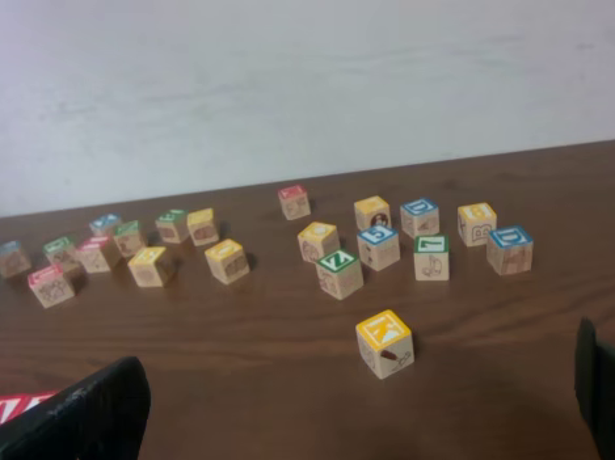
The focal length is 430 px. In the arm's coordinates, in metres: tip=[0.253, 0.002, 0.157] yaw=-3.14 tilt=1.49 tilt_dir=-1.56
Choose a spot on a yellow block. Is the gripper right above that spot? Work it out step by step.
Yellow block: at (380, 329)
Where the gripper would land: below the picture
Error right in the picture ≈ 0.000 m
Error up in the picture ≈ 0.169 m
Picture right, in the arm's axes = (cos(yaw), sin(yaw)) = (cos(-3.14), sin(-3.14)) = (-1.000, -0.002)
Picture up, in the arm's axes = (-sin(yaw), cos(yaw)) = (0.002, -1.000)
Move = error right · picture right + error up · picture up = 0.000 · (-1.000, -0.002) + 0.169 · (0.002, -1.000) = (0.000, -0.169) m
Target = tip + move = (0.253, 0.002) + (0.000, -0.169) = (0.253, -0.167) m
Length of the move = √(0.000² + (-0.169)²) = 0.169 m
Lined up (within 0.02 m)? 0.169 ≥ 0.02, so no
